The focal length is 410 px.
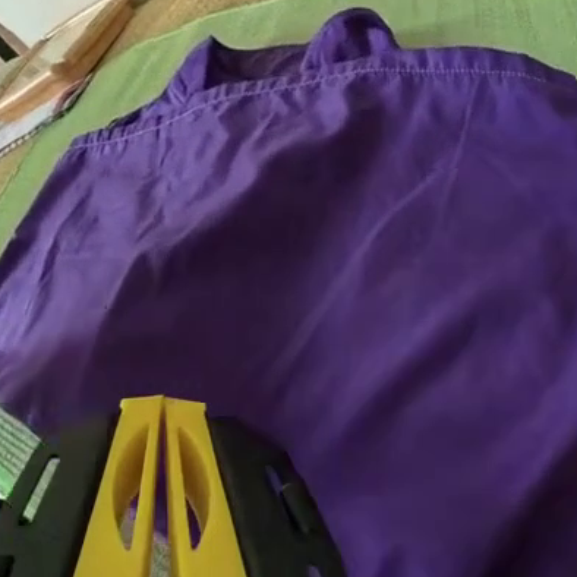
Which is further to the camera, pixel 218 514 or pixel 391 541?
pixel 391 541

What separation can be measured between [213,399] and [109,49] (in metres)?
0.823

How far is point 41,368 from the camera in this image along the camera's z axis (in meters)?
0.295

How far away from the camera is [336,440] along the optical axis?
0.198m

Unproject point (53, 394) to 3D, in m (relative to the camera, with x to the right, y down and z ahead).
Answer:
(-0.176, 0.074, 0.269)

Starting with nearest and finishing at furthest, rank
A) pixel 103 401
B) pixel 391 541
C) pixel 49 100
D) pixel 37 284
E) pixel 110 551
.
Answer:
pixel 110 551 < pixel 391 541 < pixel 103 401 < pixel 37 284 < pixel 49 100

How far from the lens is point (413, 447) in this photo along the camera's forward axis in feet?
0.600

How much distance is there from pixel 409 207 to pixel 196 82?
0.946ft

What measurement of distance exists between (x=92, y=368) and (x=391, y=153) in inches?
10.13

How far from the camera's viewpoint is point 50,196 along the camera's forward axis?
1.575 feet

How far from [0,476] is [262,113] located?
395 millimetres

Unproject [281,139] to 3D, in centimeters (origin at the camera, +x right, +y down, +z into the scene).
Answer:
(-0.1, -11.7, 32.8)

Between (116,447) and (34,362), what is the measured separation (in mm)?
281

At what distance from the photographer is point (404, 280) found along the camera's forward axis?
234 millimetres

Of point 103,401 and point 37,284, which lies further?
point 37,284

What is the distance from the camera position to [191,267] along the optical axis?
0.946 feet

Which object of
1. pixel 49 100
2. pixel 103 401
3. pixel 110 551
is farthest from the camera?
pixel 49 100

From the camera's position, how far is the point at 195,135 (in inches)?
15.24

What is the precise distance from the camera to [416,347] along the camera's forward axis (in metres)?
0.209

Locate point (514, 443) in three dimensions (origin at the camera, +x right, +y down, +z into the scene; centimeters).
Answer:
(10.5, 5.9, 16.8)

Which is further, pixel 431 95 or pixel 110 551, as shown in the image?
pixel 431 95

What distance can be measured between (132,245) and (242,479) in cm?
29.1

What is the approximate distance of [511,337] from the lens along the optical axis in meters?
0.196
